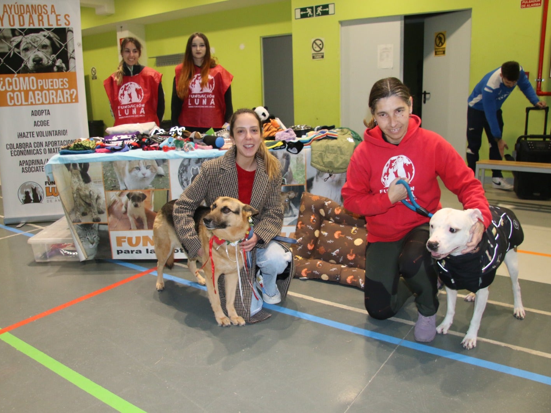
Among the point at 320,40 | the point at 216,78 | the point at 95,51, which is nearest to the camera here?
the point at 216,78

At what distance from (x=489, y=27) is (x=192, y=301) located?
18.1 feet

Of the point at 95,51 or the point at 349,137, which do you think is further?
the point at 95,51

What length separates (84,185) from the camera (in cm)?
341

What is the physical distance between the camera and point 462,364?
6.81 feet

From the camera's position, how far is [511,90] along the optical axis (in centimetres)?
526

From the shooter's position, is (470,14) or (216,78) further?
(470,14)

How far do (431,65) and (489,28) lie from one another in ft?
3.75

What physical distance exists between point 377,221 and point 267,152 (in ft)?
2.62

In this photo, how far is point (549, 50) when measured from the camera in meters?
5.53

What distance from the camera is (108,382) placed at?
203 centimetres

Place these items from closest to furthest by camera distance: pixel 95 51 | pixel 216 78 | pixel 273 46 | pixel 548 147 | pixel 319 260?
pixel 319 260, pixel 216 78, pixel 548 147, pixel 273 46, pixel 95 51

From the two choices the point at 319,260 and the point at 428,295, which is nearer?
the point at 428,295

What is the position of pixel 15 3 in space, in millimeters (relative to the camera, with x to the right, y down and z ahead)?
(-2729, -2132, 4571)

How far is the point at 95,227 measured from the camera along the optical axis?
350cm

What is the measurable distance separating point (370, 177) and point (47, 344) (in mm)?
1974

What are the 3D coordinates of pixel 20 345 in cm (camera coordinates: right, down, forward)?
(-138, 76, 236)

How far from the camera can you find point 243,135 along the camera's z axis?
2.52 meters

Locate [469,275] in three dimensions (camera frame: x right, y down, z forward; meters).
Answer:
(0.89, 0.32, 1.99)

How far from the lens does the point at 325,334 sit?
7.84 ft

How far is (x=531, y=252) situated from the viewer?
353cm

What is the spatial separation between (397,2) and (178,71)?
4.01m

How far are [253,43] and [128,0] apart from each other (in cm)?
320
